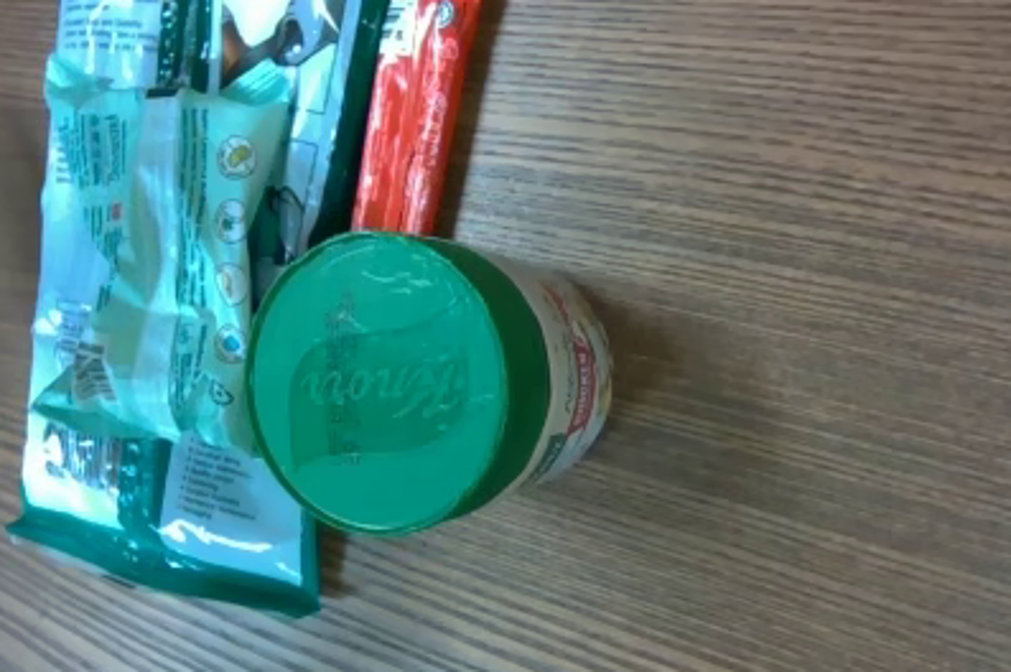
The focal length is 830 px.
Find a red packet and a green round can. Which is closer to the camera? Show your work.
Red packet: at (413, 87), depth ≈ 24.3 cm
Green round can: at (429, 367), depth ≈ 17.1 cm
Comparison: 17.1 < 24.3
Closer: green round can
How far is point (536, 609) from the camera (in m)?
0.259
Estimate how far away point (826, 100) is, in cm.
20.9
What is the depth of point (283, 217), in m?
0.256
